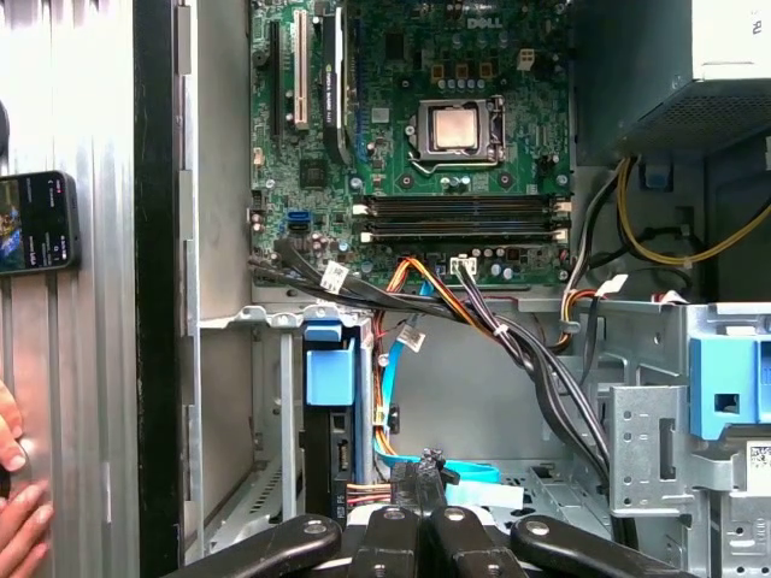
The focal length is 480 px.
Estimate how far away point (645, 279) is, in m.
0.37
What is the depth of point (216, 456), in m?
0.29
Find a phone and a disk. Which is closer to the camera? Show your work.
Phone: pixel (37, 223), depth ≈ 37.6 cm
Disk: pixel (329, 417), depth ≈ 23.2 cm
Compare the depths: 23.2 < 37.6
Answer: disk
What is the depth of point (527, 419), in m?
0.38
